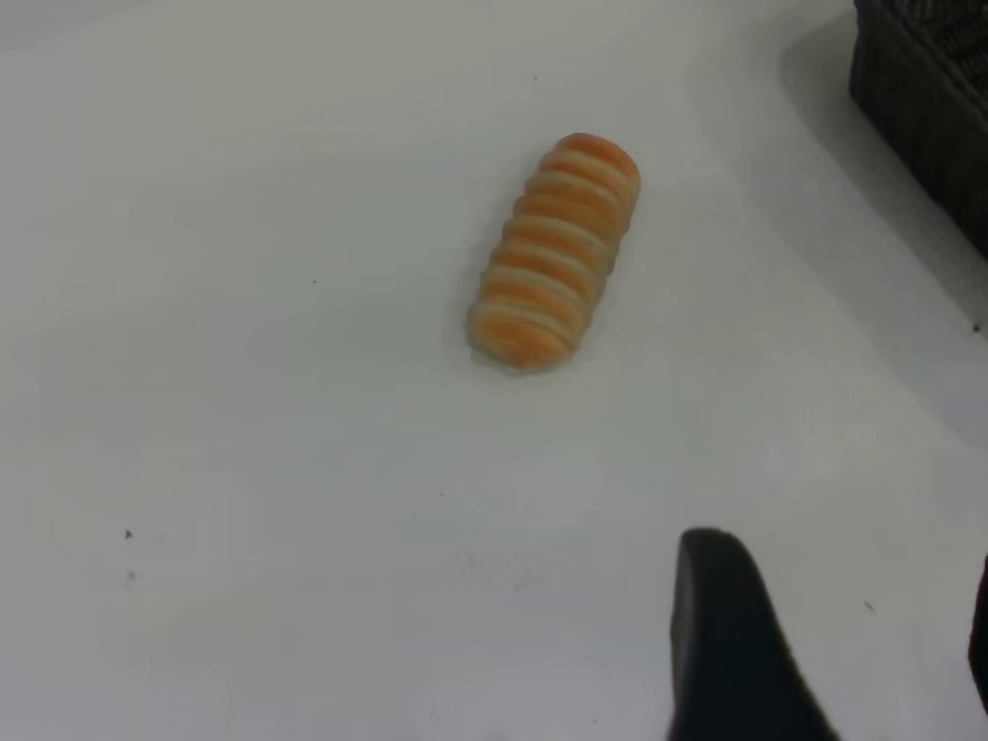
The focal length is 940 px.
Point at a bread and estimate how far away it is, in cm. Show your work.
Location: (554, 255)
Edges: (509, 366), (601, 138)
Size in the image = √((601 - 509)² + (366 - 138)²) = 246 px
Physical size ≈ 14.1 cm
Distance = focal length · physical size / size in the image = 940 · 14.1 / 246 = 53.9 cm
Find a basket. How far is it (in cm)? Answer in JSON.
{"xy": [927, 93], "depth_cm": 53.1}
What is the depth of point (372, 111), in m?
0.578
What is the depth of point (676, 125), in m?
0.593
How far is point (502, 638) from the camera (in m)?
0.460
